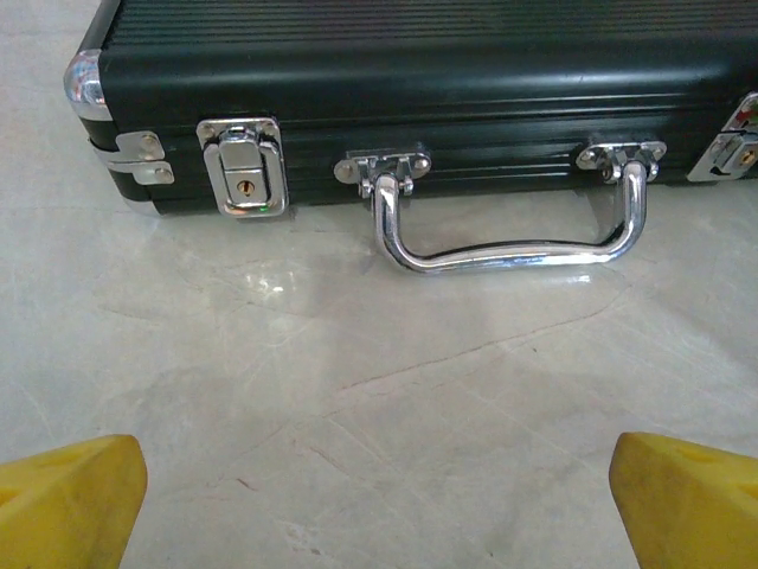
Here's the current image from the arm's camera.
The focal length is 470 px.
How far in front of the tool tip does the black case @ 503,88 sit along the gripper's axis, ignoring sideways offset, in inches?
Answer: about 4.0 inches
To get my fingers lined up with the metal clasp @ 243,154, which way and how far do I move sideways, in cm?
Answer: left 4.4 centimeters
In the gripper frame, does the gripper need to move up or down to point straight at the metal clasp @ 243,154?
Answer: up
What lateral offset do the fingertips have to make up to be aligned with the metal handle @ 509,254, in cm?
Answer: right 5.1 centimeters
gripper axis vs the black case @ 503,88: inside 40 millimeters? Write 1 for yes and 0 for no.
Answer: 0
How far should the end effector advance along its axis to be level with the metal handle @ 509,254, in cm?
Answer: about 9.4 centimeters
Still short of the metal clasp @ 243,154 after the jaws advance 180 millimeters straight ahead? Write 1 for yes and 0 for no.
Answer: 0
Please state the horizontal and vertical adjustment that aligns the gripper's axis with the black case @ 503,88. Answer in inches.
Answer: right 1.7 inches, up 2.5 inches
